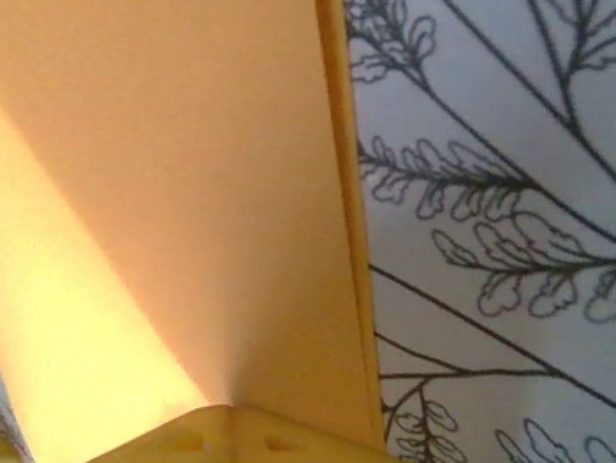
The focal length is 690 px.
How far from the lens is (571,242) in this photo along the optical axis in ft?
0.171

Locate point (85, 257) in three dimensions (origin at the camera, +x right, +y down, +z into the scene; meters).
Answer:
(-0.034, 0.004, 0.103)

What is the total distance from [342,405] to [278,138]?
32mm

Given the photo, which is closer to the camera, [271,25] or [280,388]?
[271,25]

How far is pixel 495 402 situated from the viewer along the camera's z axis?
64 millimetres

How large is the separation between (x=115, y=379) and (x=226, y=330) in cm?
3.8

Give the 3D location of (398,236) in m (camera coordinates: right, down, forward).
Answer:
(0.008, 0.000, 0.062)

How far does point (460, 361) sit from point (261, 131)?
0.092 feet

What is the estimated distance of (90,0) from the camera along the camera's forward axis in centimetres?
7.4

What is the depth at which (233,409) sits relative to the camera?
8.9 centimetres

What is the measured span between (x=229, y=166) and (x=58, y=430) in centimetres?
9.7

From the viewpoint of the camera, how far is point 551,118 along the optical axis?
0.049 m

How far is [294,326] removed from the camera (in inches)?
3.04

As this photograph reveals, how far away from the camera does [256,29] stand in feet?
0.200

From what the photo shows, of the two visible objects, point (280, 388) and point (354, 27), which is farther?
point (280, 388)

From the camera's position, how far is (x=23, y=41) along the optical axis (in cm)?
8.7

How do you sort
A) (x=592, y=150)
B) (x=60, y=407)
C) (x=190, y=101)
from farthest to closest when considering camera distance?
(x=60, y=407)
(x=190, y=101)
(x=592, y=150)

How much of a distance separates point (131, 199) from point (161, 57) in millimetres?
23

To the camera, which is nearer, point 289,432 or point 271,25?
point 271,25

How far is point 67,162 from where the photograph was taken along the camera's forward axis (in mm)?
94

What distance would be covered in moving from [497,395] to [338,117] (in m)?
0.028

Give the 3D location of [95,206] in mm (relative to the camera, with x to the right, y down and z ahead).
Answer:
(-30, -3, 94)

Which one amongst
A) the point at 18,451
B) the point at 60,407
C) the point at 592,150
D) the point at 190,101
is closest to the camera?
the point at 592,150
